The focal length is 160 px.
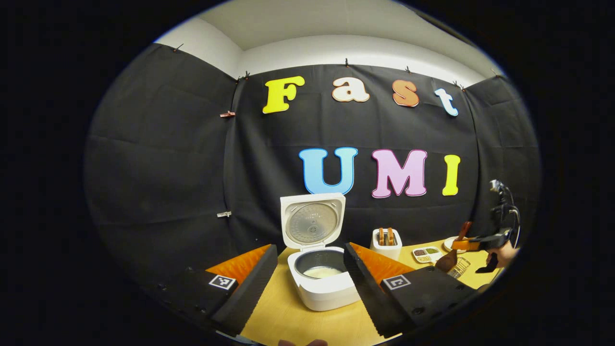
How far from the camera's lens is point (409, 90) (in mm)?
711

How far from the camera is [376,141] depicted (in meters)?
0.78

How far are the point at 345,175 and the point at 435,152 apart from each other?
1.957 feet

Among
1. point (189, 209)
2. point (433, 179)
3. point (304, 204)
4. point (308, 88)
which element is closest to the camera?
point (304, 204)

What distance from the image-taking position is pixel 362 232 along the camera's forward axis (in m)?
0.81

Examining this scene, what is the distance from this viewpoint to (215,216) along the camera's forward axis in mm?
766

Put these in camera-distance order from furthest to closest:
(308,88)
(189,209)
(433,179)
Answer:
1. (308,88)
2. (433,179)
3. (189,209)

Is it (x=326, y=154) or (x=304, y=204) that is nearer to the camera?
(x=304, y=204)

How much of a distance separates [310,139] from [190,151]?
677 mm

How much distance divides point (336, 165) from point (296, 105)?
47.1 centimetres

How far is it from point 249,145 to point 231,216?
0.53 m

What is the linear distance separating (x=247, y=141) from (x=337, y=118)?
0.56 m

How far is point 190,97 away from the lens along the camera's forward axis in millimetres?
578

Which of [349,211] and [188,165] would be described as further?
[349,211]

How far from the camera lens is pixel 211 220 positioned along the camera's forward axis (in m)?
0.73

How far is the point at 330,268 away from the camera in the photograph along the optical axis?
1.668 ft

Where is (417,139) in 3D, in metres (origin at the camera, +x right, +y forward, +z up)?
(0.645, 0.723, 0.240)

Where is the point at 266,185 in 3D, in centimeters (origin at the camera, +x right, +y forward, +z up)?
(-24.6, 87.6, -7.3)

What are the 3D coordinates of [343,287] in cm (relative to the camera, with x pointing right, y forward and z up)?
(8.9, 28.3, -32.6)

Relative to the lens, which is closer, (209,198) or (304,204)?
(304,204)

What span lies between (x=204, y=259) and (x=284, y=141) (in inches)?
36.59

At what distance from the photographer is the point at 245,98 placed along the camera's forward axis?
0.90 m

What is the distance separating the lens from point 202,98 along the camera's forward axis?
66.1cm
